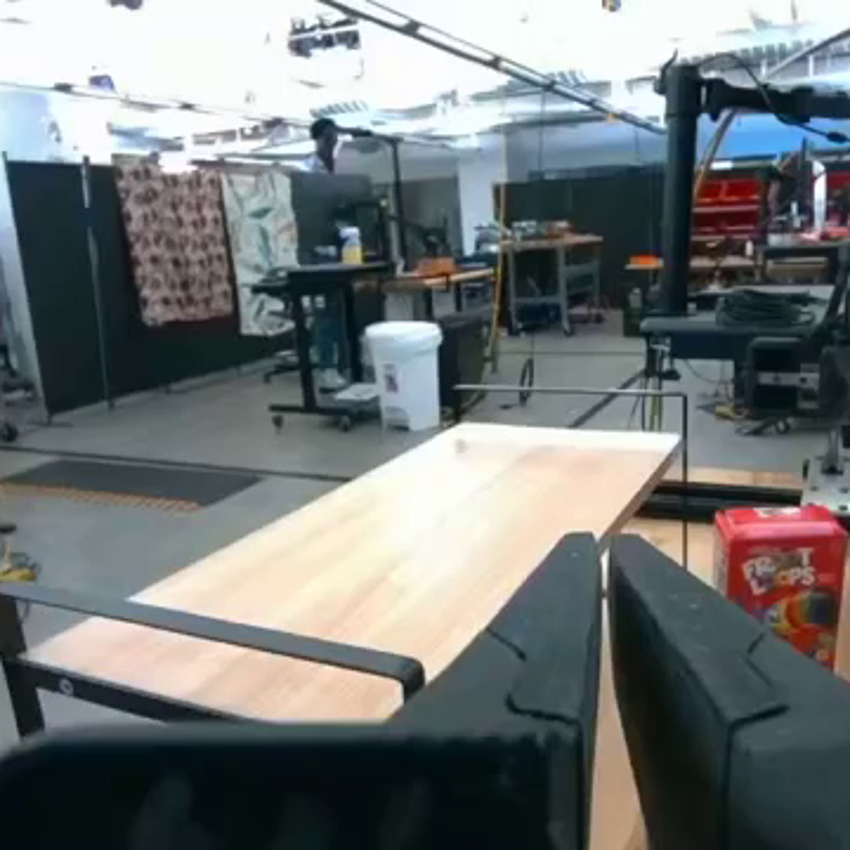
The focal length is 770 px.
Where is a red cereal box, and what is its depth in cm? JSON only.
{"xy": [780, 544], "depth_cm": 46.1}
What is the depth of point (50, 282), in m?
4.848
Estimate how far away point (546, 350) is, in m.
5.696
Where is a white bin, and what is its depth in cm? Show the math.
Location: (402, 341)
Opposite edges: (403, 322), (403, 426)
Size in the image = 426 − 322 = 104 px
Actual size ≈ 59.3 cm
Depth = focal length × actual size ÷ size in the image = 770 × 59.3 ÷ 104 = 439.0 cm
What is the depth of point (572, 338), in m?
5.985
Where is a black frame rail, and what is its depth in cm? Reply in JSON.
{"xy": [31, 676], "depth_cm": 32.8}
